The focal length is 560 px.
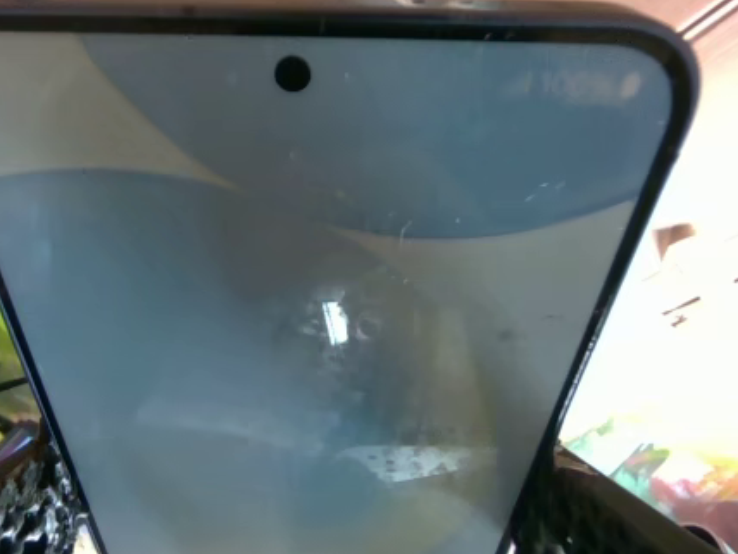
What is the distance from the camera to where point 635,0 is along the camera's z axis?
29.51 inches

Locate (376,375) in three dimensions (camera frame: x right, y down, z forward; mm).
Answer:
(1, 13, 74)

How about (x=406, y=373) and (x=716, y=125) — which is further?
(x=716, y=125)

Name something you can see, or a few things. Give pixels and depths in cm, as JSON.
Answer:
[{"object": "phone", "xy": [304, 299], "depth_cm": 6.7}]

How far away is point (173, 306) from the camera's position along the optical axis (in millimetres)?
66

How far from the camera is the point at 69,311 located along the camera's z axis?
0.215 ft

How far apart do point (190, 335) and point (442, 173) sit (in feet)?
0.12

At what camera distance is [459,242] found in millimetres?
64

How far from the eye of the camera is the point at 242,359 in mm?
71

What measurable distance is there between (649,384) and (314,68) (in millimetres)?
1265

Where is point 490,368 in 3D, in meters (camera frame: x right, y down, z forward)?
(0.015, 0.012, 0.074)

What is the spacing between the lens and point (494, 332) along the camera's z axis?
0.232ft

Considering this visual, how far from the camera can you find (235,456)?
81 millimetres

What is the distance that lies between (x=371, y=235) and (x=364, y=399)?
2.5cm

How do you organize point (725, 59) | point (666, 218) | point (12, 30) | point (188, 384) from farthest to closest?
point (666, 218) > point (725, 59) > point (188, 384) > point (12, 30)

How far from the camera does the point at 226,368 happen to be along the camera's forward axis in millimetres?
72

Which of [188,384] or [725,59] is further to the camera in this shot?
[725,59]

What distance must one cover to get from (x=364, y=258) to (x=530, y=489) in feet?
0.16
